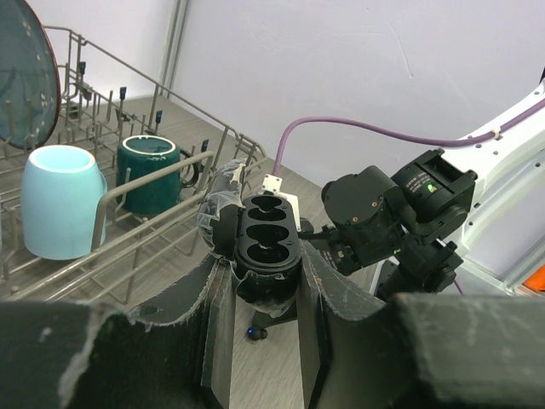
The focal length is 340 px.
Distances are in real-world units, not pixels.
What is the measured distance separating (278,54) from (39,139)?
544mm

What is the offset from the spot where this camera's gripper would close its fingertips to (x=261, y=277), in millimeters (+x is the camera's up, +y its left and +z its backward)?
(-4, 1, 43)

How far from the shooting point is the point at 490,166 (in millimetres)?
347

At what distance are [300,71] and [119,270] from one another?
596mm

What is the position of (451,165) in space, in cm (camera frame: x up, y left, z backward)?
(4.4, -19.2, -35.7)

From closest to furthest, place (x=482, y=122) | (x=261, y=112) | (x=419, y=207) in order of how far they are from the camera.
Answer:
(x=419, y=207) → (x=482, y=122) → (x=261, y=112)

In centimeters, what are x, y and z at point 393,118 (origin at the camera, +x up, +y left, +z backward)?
(19.3, -26.4, -73.0)

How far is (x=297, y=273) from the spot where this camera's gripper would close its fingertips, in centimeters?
3.7

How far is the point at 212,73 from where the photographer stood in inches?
34.78

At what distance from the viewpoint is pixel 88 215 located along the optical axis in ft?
1.13

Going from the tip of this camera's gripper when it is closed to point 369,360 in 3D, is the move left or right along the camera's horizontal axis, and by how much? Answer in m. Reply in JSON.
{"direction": "right", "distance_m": 0.017}

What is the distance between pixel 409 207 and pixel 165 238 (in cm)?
33.1

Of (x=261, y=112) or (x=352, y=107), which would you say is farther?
(x=261, y=112)

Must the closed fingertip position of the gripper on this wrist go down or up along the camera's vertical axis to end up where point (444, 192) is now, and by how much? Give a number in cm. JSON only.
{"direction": "up", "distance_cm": 3.3}

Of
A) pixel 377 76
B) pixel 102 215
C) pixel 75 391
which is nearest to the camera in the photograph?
pixel 75 391

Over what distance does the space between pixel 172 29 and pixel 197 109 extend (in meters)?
0.22

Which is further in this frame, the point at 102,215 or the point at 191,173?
the point at 191,173

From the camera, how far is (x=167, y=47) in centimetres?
88.8

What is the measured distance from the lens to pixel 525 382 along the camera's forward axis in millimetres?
29

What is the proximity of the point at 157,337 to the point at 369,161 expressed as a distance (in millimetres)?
786

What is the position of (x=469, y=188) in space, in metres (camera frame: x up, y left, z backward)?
(0.018, -0.200, -0.338)

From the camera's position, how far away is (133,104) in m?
0.82

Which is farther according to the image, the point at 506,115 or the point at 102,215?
the point at 506,115

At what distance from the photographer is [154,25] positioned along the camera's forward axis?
32.28 inches

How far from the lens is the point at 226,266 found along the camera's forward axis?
4.30 inches

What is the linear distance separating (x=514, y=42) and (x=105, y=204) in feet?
2.39

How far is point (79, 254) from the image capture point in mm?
362
